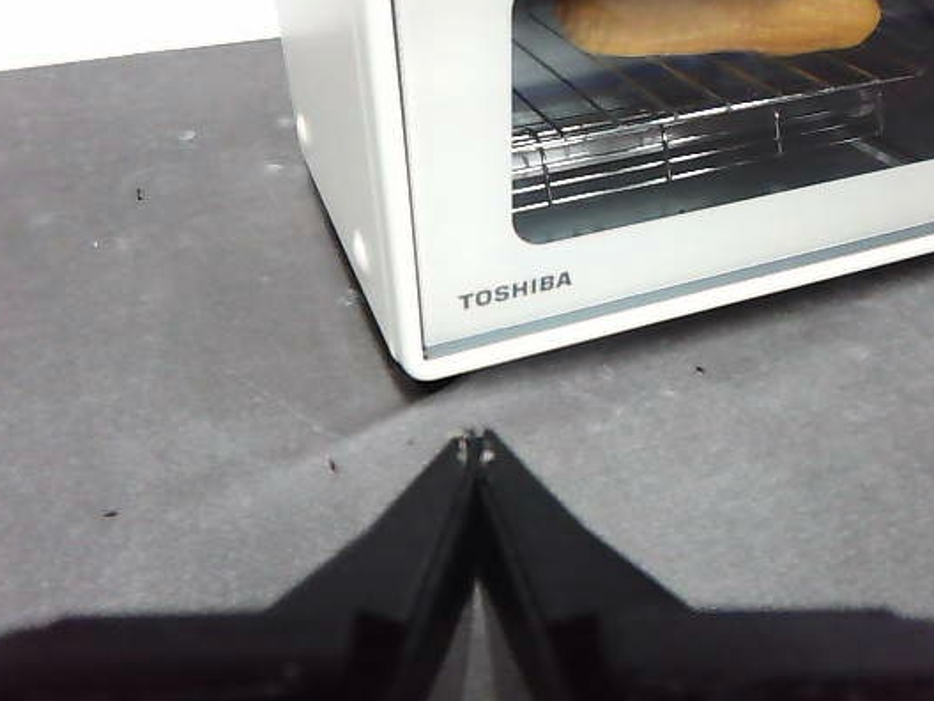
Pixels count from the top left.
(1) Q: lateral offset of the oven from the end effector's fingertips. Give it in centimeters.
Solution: 5.1 cm right.
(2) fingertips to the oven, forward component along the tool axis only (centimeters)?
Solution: Approx. 15.9 cm.
